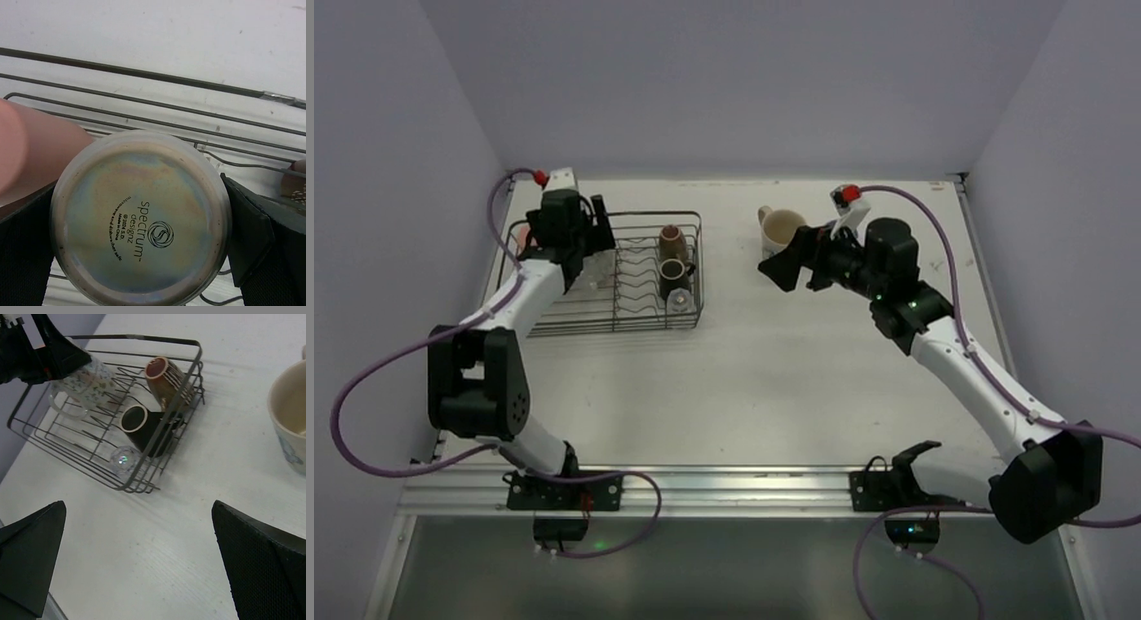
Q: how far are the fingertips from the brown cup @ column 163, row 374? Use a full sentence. The gap between the jaw tips and the brown cup @ column 163, row 374 is about 279 mm.
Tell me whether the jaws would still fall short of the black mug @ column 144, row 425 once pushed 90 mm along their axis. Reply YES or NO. YES.
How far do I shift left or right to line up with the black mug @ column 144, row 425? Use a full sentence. Laterally, the black mug @ column 144, row 425 lies away from the gripper tips by 8 mm right.
